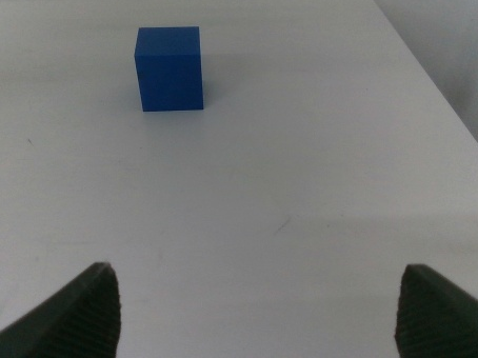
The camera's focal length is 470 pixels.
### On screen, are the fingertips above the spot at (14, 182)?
No.

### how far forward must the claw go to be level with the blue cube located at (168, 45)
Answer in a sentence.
Counting only the direction the gripper points, the blue cube located at (168, 45) is ahead of the jaw tips by 288 millimeters.

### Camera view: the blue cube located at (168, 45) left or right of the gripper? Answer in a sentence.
Compared with the jaws, the blue cube located at (168, 45) is off to the left.

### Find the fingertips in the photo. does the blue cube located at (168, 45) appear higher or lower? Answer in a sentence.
The blue cube located at (168, 45) is higher in the photo.

